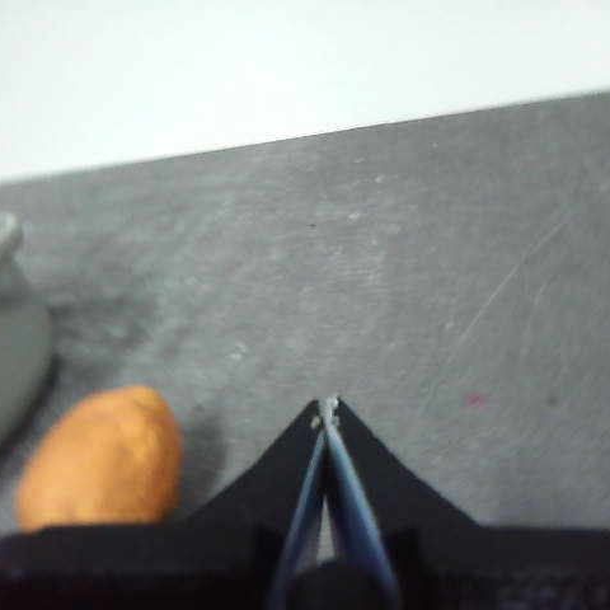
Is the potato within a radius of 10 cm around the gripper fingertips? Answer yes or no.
No.
